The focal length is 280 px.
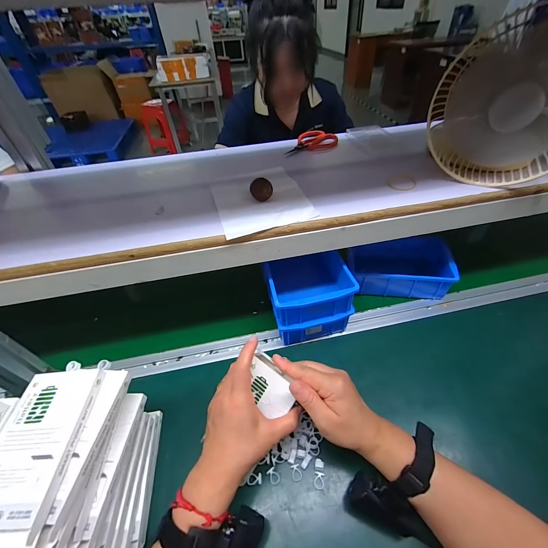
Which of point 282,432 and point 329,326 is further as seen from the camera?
point 329,326

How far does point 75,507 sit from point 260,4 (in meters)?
0.955

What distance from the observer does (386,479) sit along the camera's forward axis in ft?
0.977

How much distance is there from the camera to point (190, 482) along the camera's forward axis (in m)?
0.291

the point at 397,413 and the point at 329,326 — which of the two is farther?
the point at 329,326

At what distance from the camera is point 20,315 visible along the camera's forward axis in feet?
1.998

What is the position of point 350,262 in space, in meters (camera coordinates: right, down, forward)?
(0.156, -0.024, 0.546)

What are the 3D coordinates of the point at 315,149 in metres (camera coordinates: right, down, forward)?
(0.083, -0.238, 0.527)

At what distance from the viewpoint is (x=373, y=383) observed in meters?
0.438

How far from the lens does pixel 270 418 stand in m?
0.338

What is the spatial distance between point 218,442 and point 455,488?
0.250 meters

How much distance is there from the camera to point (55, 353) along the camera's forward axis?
670 millimetres

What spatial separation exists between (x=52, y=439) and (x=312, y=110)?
101.0 cm

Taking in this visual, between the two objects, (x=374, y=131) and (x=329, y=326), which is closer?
(x=329, y=326)

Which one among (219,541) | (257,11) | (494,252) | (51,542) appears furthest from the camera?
(494,252)

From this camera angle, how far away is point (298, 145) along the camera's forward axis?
53.8 centimetres

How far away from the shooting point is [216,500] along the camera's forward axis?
0.896 ft

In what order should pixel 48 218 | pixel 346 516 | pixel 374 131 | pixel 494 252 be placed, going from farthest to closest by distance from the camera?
pixel 494 252
pixel 374 131
pixel 48 218
pixel 346 516

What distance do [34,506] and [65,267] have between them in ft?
0.779

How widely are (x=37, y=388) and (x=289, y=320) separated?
0.315 meters

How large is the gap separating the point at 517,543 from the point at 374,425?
0.491 feet

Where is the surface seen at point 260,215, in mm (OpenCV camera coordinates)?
(-17, -81, 383)

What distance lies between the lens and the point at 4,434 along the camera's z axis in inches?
11.04
